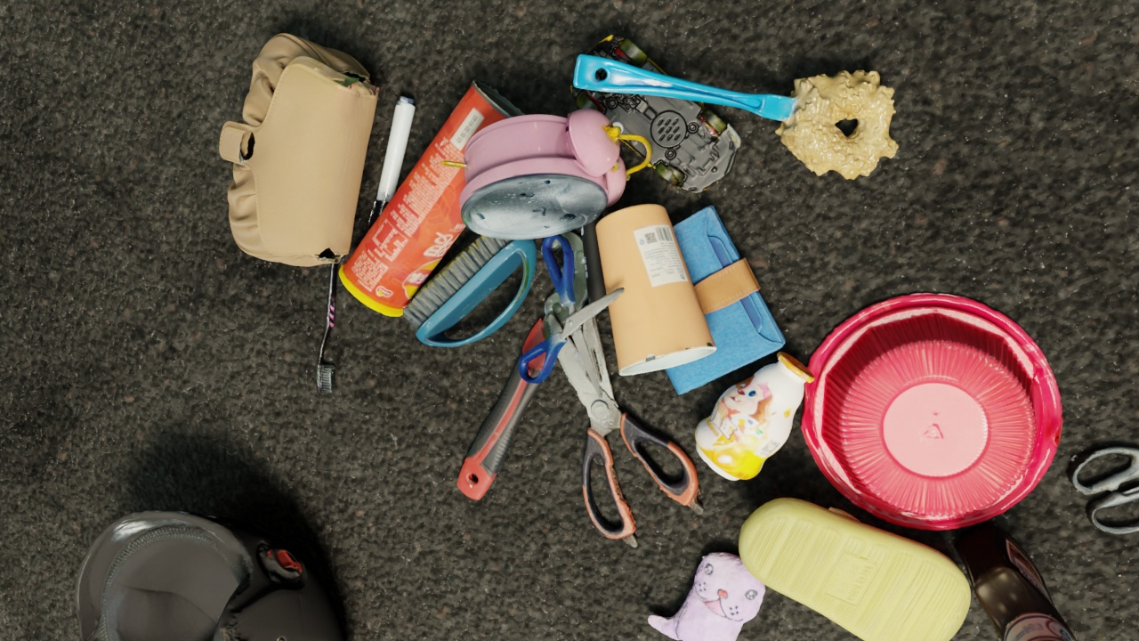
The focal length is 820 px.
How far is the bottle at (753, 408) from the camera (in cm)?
66.8
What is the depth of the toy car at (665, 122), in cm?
67.5
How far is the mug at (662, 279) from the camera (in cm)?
64.5
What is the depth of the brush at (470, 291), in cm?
73.5
